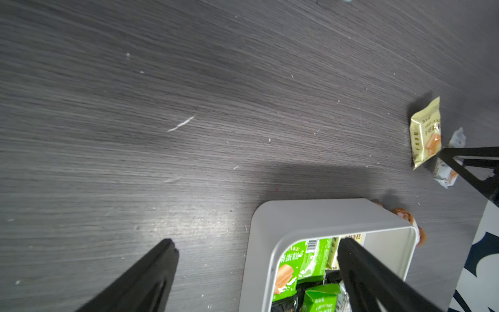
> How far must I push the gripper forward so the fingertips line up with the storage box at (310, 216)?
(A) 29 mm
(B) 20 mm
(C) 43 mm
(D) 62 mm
(D)
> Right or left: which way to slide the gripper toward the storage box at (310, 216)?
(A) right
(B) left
(A)
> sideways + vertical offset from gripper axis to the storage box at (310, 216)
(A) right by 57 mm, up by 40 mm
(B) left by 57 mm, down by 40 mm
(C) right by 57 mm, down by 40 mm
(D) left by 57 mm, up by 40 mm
(C)
